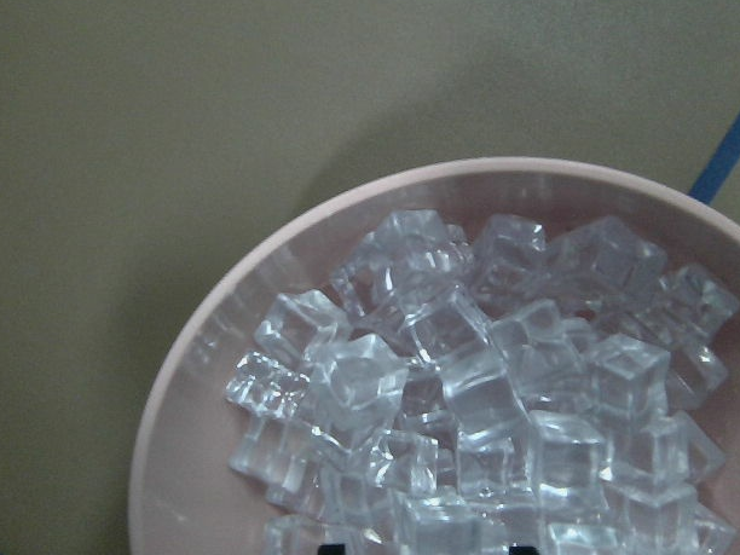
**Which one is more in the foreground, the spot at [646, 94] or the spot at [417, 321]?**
the spot at [417, 321]

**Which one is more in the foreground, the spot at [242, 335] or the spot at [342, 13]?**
the spot at [242, 335]

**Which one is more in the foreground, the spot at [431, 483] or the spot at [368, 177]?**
the spot at [431, 483]

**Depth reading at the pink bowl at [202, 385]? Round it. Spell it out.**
seventeen centimetres

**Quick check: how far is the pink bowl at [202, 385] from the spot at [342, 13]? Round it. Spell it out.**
sixteen centimetres

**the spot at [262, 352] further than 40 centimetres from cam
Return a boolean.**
false

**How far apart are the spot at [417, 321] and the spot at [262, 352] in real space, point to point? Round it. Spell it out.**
five centimetres

